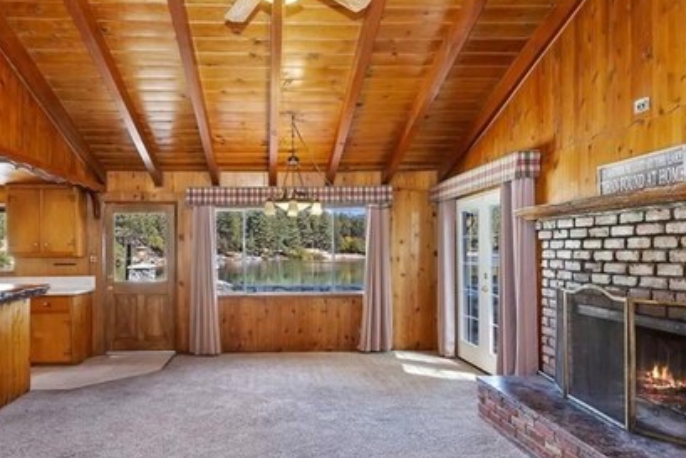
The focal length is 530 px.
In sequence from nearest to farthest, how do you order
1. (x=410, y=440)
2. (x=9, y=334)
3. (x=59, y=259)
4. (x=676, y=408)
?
(x=676, y=408)
(x=410, y=440)
(x=9, y=334)
(x=59, y=259)

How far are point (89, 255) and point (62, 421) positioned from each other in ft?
9.45

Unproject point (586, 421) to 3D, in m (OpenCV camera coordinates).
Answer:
(1.34, 1.09, 3.14)

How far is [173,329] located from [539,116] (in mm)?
4783

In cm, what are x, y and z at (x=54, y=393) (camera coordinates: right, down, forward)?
(-264, 150, 453)

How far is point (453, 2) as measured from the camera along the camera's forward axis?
4224 mm

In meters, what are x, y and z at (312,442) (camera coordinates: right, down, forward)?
(-0.21, 1.42, 3.50)

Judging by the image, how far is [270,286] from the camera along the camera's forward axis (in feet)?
22.8

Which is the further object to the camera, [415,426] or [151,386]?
[151,386]

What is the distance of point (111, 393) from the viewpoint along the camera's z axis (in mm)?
4556

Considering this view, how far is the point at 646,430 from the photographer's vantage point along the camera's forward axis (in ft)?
9.66

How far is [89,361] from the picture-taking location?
5922 mm

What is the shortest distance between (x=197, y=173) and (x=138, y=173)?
750 mm

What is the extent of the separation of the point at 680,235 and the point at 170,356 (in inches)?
206

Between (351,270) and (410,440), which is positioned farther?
(351,270)

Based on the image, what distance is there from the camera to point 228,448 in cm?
334

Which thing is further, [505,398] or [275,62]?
[275,62]

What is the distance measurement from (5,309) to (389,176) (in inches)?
176

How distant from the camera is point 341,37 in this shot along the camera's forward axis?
4.50 meters

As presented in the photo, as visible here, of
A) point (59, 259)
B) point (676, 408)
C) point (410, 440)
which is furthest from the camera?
point (59, 259)

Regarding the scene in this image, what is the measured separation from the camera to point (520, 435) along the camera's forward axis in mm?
3476

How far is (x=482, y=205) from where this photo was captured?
5.96 meters

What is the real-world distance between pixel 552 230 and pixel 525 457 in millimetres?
1761
